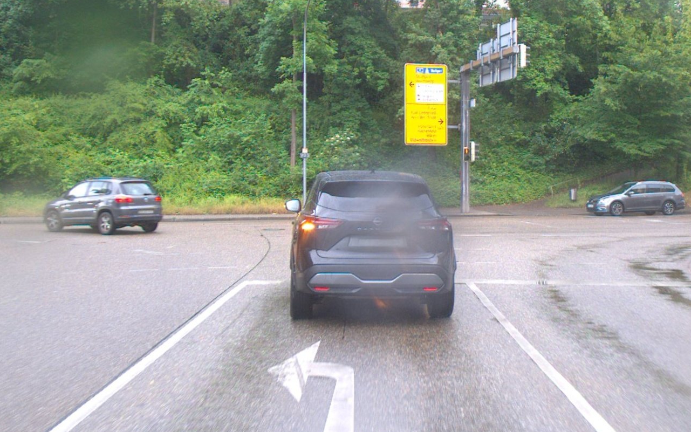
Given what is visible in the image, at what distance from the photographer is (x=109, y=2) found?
53.0 m

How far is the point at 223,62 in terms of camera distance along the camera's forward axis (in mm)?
54644

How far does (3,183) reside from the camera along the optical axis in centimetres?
4119

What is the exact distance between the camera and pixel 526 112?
163 feet

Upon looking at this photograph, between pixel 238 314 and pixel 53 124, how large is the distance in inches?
1507

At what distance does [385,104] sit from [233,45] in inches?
504

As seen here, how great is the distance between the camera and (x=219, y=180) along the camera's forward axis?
42.7 meters

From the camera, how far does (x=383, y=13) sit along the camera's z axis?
185 ft

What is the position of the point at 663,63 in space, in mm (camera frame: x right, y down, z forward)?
(15806, -7234, 42194)

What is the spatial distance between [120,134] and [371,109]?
52.6 feet

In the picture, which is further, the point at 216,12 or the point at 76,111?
the point at 216,12

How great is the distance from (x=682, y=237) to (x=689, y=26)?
23.2m

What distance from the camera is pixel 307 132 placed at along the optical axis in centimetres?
4837

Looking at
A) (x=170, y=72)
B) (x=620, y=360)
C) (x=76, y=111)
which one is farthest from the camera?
(x=170, y=72)

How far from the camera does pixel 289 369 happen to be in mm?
7259

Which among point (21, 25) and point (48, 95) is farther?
point (21, 25)

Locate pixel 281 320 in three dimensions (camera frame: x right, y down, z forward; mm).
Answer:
(-713, 1119, 9896)

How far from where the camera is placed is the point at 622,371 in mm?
7303

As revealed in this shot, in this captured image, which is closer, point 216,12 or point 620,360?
point 620,360

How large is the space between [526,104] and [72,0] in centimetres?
2959

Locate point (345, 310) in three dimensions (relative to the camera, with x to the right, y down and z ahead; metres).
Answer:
(0.00, 0.90, 8.73)

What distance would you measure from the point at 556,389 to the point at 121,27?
4884cm

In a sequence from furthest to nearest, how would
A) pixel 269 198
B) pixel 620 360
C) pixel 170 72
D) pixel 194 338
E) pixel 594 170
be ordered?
pixel 170 72 → pixel 594 170 → pixel 269 198 → pixel 194 338 → pixel 620 360
